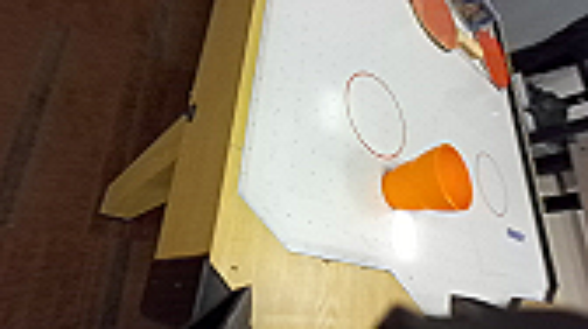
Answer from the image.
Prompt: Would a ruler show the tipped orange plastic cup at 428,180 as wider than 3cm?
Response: Yes

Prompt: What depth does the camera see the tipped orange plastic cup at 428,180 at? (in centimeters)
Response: About 34.0cm.

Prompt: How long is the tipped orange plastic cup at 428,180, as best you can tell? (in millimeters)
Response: I make the tipped orange plastic cup at 428,180 about 100mm.

